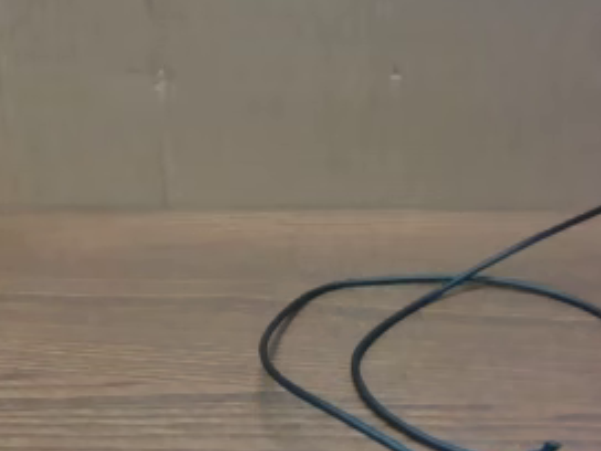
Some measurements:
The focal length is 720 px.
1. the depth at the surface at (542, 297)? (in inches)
19.9 inches
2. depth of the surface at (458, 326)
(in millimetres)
474 millimetres
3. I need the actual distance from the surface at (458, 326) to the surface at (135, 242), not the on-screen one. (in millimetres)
263 millimetres
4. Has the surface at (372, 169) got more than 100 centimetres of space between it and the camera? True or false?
false
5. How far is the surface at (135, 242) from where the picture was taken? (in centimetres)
58.7 centimetres
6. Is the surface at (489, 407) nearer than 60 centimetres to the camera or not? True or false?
true
